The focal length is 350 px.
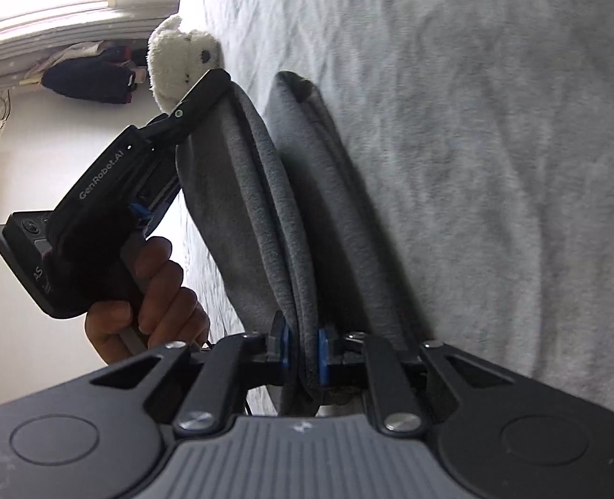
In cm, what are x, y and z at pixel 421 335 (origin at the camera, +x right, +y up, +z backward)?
(4.5, -3.4, -13.1)

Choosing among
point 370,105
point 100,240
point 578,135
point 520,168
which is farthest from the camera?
point 100,240

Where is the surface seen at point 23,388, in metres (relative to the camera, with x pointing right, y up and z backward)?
(-1.522, -0.776, -1.327)

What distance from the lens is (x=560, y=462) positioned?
0.04 meters

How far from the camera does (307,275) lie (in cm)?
13.1

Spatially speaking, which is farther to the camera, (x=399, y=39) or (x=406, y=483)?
(x=399, y=39)

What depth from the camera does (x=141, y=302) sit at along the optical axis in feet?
0.69

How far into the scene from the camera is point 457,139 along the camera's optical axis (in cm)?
10.8

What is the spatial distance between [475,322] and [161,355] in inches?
3.99

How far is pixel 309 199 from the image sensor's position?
17.6 cm

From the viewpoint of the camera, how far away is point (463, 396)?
0.198 ft

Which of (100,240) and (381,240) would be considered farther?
(100,240)

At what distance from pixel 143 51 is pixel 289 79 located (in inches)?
103.02

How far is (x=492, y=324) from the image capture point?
0.11 metres

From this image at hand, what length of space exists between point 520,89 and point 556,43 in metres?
0.02

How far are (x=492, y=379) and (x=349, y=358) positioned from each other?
0.04 m

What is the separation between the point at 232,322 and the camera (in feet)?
1.77

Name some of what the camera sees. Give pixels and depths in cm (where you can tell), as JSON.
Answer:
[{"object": "grey bed sheet", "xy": [486, 134], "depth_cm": 9.6}, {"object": "grey garment", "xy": [249, 204]}]
